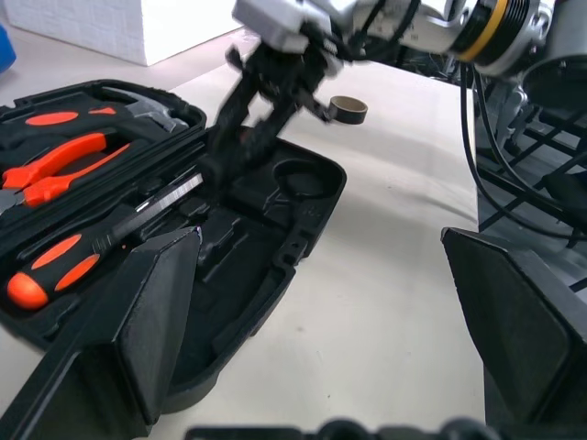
<question>What's the z-distance of the point at column 267, row 62 from the camera? Give it in cm.</question>
<answer>Somewhere near 24.0 cm.</answer>
<question>How much is the distance from the point at column 334, row 22 to the point at column 317, row 409? Give it in cm.</question>
<answer>Straight line: 22.8 cm.</answer>
<question>camera to the point at column 317, row 409 distance pls
Give it in cm.</question>
<answer>18.5 cm, roughly.</answer>
<question>Let me know the depth of the point at column 388, row 228. Give it in cm.</question>
<answer>It's 31.1 cm away.</answer>
<question>ok so the point at column 178, row 232 and the point at column 334, row 22, which one is further away from the camera in this shot</question>
<answer>It's the point at column 334, row 22.</answer>
